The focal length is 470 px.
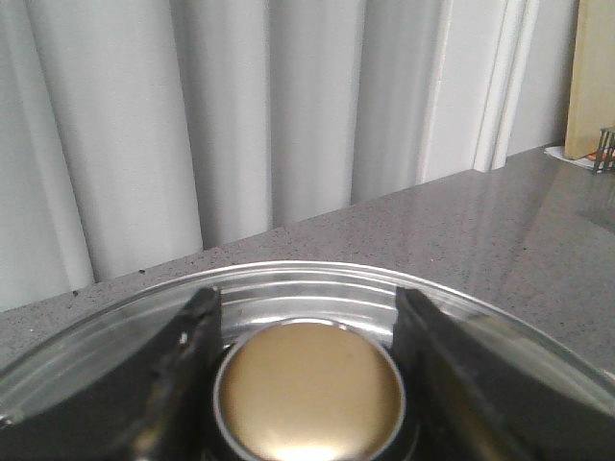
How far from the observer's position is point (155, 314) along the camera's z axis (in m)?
0.224

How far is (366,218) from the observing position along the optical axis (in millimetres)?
618

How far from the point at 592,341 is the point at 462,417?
0.414m

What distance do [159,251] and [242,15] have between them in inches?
10.19

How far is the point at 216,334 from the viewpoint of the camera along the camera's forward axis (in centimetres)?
10.4

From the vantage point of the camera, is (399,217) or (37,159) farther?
(399,217)

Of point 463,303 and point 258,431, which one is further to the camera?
point 463,303

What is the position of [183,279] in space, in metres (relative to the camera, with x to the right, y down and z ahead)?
(-0.061, 0.033, 0.233)

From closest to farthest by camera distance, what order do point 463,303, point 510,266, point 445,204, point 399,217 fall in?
point 463,303 < point 510,266 < point 399,217 < point 445,204

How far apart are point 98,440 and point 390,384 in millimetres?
56

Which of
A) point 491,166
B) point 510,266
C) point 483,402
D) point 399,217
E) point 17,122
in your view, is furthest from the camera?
point 491,166

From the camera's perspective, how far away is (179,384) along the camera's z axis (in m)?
0.081

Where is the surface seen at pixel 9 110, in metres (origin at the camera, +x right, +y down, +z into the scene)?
(-0.239, -0.080, 0.382)

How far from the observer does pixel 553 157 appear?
0.863 m

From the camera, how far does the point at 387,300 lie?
0.796ft

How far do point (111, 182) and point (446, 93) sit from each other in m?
0.480

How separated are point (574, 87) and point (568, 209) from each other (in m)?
0.270

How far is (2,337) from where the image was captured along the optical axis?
39.2 cm

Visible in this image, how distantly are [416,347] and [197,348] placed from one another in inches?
1.71

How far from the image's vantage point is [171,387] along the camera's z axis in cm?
7.8

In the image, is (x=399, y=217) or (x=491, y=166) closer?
(x=399, y=217)

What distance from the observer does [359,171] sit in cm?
68.0

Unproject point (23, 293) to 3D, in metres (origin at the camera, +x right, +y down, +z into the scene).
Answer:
(-0.261, 0.075, 0.439)
